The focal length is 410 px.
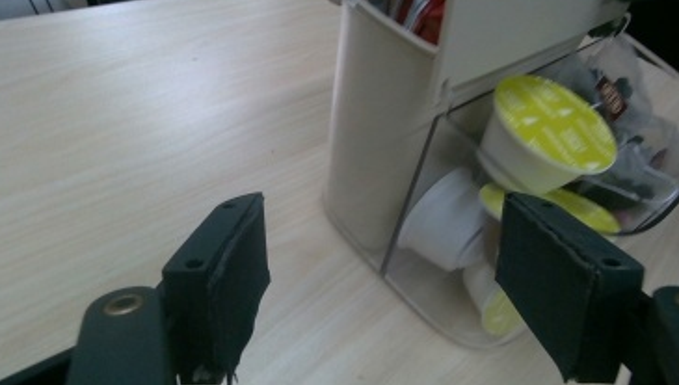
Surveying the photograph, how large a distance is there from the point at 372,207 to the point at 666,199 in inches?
5.09

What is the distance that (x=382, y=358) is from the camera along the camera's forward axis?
204 millimetres

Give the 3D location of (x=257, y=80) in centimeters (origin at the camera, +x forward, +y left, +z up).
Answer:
(35.6, 7.2, 9.8)

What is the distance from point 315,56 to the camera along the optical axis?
39.7 centimetres

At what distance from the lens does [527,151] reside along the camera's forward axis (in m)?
0.151

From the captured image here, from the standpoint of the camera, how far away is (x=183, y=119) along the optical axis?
0.308 metres

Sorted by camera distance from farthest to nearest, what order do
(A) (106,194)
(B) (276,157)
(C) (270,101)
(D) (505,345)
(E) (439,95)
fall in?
1. (C) (270,101)
2. (B) (276,157)
3. (A) (106,194)
4. (D) (505,345)
5. (E) (439,95)

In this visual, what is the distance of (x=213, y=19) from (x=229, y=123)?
0.579 feet

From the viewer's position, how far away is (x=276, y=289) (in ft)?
0.734

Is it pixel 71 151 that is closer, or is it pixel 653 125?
pixel 653 125

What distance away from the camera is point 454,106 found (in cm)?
16.1

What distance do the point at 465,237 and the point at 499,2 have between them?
99 millimetres

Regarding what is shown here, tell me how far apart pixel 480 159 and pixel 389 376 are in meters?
0.114

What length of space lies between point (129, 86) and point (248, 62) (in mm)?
104

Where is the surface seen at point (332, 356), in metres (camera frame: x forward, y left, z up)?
(0.203, 0.004, -0.083)

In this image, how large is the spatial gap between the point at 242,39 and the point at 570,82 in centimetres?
30.6

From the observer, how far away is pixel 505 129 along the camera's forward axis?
157mm

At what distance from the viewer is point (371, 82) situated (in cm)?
17.3

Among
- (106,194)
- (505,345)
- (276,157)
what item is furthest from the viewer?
(276,157)

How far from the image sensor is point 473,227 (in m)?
0.185

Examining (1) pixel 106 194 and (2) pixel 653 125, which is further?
(1) pixel 106 194

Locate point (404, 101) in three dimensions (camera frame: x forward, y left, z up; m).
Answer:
(0.165, -0.027, 0.037)

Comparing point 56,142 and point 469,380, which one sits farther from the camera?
point 56,142
